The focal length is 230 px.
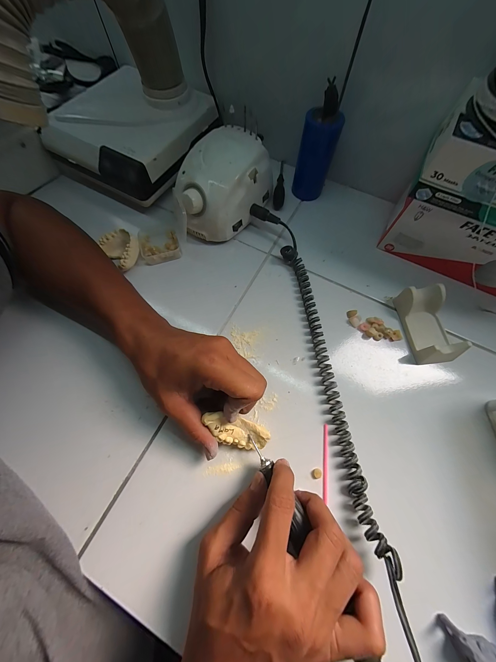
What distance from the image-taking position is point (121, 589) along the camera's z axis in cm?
20.4

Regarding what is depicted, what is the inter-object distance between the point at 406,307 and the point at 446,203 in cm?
11.6

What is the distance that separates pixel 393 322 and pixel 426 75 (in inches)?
15.89

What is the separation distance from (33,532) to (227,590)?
6.28 inches

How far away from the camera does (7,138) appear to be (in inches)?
12.10

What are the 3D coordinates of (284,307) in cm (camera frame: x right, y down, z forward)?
(4.9, -3.1, 30.3)

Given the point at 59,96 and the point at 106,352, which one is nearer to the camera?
the point at 106,352

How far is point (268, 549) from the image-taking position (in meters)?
0.157

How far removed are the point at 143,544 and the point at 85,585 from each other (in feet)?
0.187

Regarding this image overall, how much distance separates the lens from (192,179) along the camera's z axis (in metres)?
0.289

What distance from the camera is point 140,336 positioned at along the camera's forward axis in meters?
0.227

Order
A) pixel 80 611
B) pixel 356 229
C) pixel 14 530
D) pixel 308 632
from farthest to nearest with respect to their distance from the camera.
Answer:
pixel 356 229, pixel 80 611, pixel 14 530, pixel 308 632

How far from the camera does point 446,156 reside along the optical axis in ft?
0.705

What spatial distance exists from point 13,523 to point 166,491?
11.3cm

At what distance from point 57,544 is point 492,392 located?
483 mm

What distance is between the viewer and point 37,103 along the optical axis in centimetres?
20.6

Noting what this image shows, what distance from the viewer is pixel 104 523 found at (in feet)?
0.725

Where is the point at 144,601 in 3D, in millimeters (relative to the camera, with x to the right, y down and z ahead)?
(-91, 240, 201)

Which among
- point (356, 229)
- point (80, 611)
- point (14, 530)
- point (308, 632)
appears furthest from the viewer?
point (356, 229)

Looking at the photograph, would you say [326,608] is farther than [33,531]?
No

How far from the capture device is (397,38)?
0.951ft

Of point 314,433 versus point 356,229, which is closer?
point 314,433

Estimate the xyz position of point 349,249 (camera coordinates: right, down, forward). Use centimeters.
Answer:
(15.2, -12.2, 34.0)
